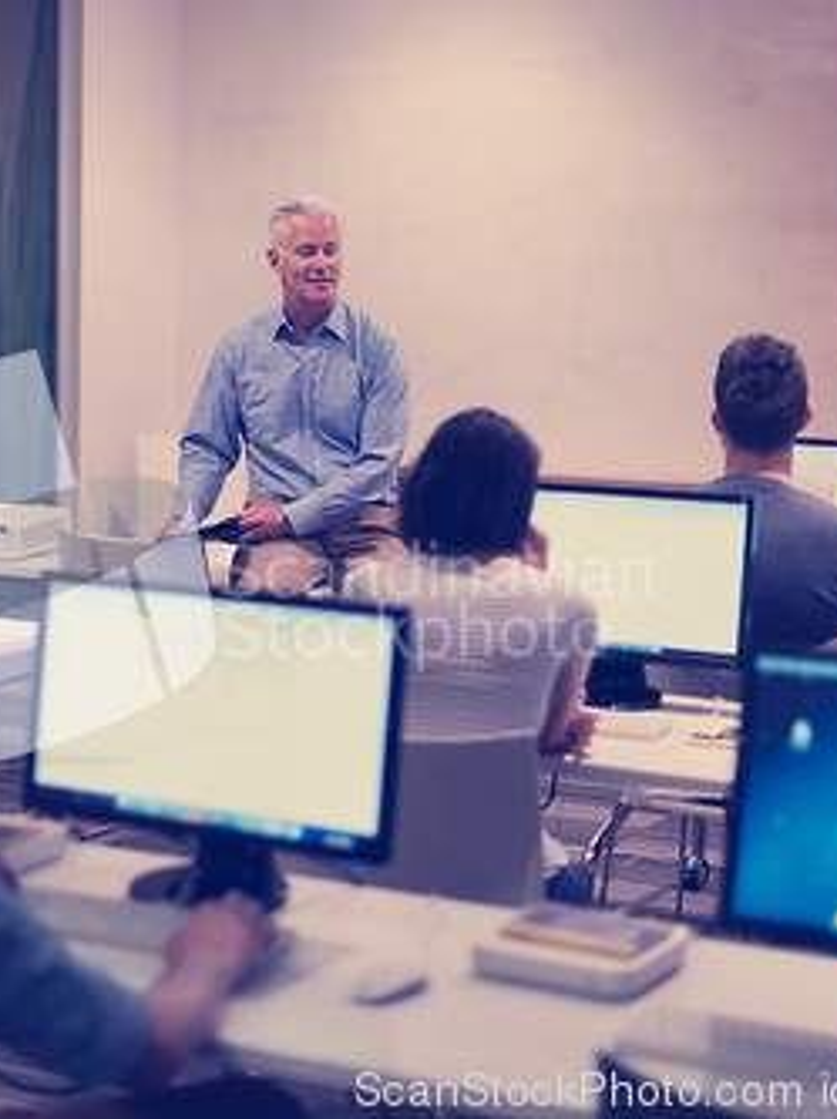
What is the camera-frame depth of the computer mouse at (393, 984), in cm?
162.9
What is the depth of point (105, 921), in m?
1.825
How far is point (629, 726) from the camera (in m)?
2.922
